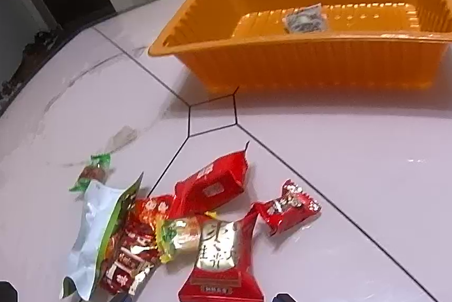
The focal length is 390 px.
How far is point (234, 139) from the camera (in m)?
0.332
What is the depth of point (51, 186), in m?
0.388
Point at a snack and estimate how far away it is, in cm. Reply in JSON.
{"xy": [221, 281], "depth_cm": 22.8}
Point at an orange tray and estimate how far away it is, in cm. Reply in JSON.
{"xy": [390, 6], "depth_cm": 37.8}
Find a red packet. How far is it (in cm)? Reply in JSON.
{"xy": [218, 184], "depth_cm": 27.0}
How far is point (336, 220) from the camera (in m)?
0.253
